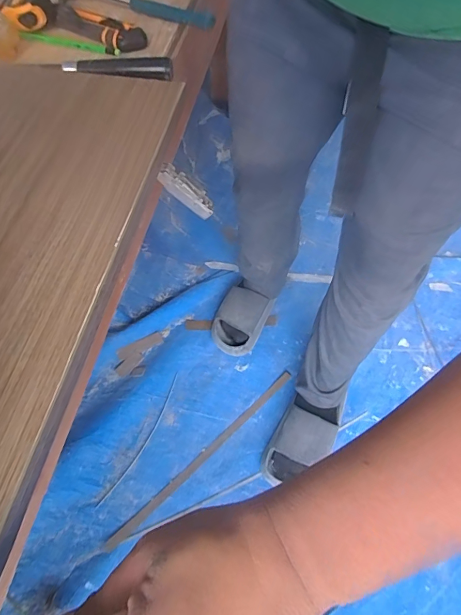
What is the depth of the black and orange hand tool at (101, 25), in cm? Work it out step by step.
Opposite edges: (55, 16), (147, 46)
True size across the line of sight ≈ 12.7 cm
Size in the image = √((147 − 55)² + (46 − 16)²) = 97 px
Focal length ≈ 400 px
Depth = focal length × true size / size in the image = 400 × 12.7 / 97 = 52.4 cm
